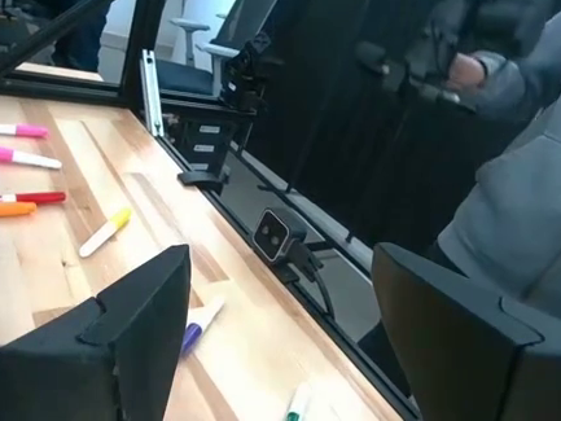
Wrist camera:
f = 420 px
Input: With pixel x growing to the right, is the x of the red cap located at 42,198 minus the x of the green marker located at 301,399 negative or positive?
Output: Negative
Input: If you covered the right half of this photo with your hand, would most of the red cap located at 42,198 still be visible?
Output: Yes
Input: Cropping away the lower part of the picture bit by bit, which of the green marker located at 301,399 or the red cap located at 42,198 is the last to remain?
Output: The red cap
